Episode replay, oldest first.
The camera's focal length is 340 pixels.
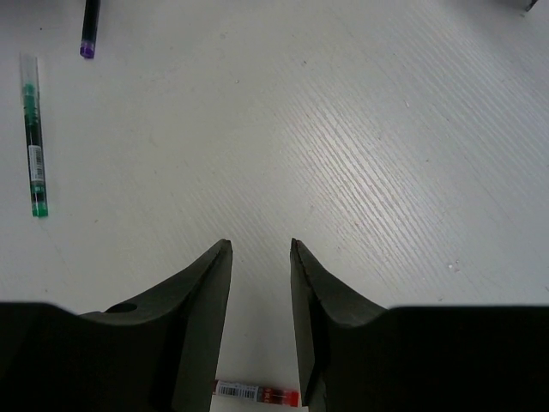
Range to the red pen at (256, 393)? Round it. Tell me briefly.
Estimated at 23 centimeters.
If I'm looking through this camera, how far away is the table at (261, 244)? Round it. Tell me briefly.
25 centimeters or so.
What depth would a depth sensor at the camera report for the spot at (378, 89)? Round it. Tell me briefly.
Maybe 25 centimeters.
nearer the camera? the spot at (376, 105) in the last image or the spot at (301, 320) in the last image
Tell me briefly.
That would be the spot at (301, 320) in the last image.
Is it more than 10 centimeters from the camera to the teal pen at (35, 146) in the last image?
Yes
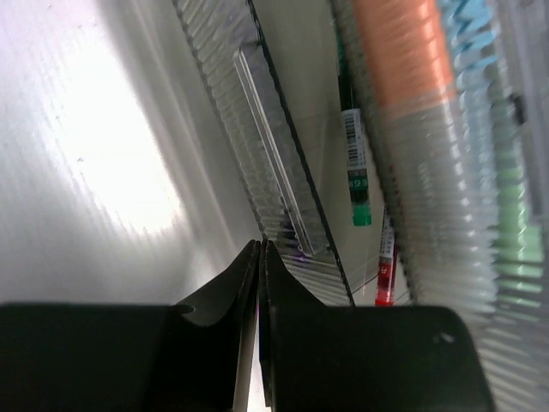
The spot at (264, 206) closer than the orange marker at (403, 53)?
No
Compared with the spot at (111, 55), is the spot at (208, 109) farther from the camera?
Yes
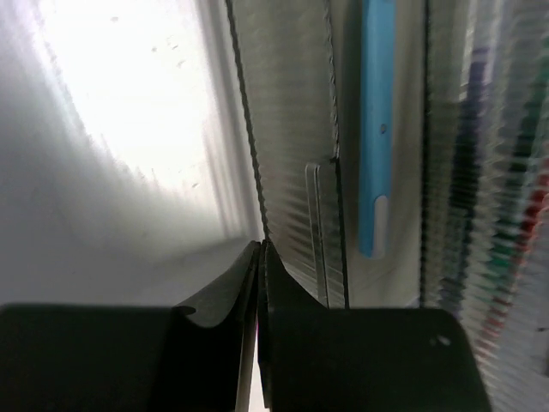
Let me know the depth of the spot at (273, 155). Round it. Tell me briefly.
I'd estimate 14 centimeters.
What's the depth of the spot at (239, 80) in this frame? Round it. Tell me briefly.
The camera is 13 centimeters from the spot at (239, 80).
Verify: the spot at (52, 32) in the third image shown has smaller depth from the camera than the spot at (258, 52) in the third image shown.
Yes
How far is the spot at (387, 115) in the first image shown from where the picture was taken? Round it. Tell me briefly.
Around 24 centimeters.
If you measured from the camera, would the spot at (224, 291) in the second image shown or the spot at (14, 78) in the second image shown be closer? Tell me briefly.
Should be the spot at (224, 291) in the second image shown.
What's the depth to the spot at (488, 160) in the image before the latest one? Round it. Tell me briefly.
The depth is 9 centimeters.
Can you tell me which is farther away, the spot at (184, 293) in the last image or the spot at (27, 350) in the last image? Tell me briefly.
That would be the spot at (184, 293) in the last image.
